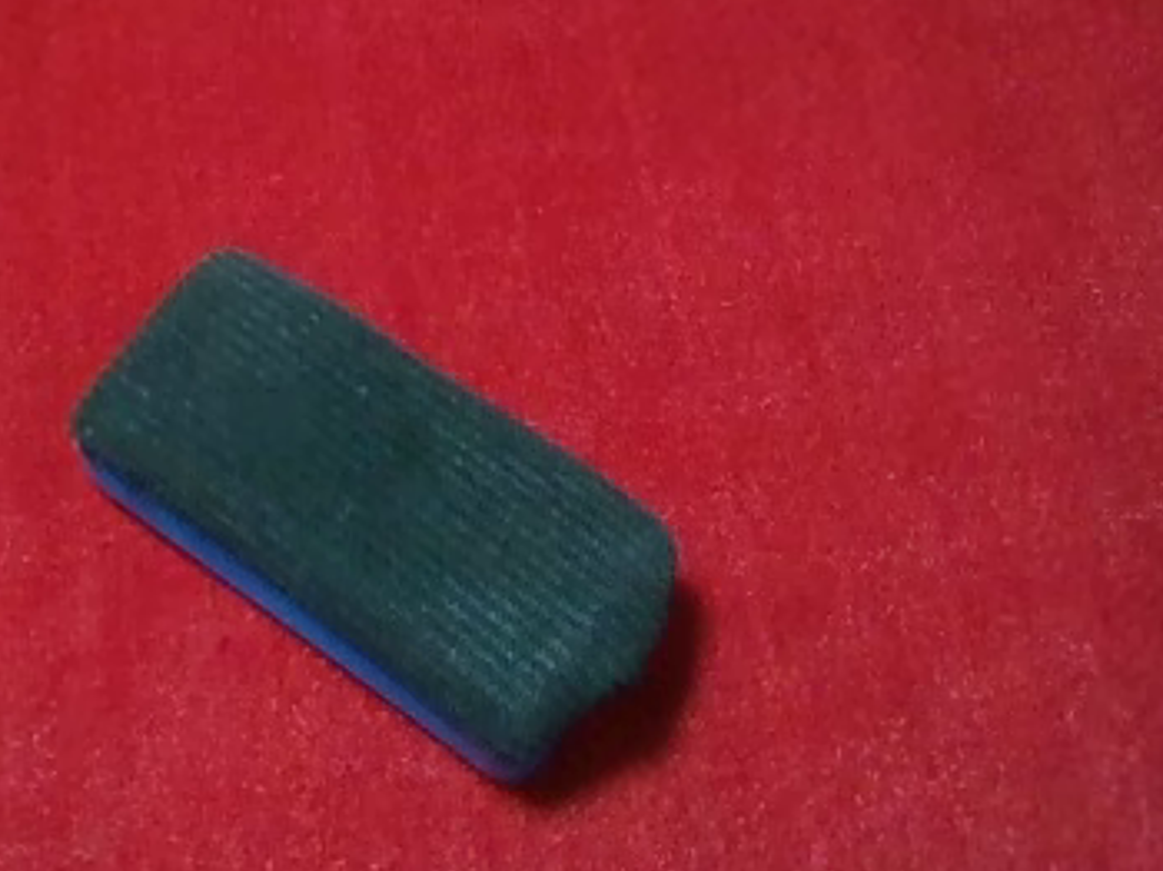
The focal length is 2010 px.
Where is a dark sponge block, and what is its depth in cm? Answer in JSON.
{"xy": [380, 506], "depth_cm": 37.2}
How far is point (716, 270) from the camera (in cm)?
43.3
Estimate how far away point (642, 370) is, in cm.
42.1
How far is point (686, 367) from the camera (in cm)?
42.0
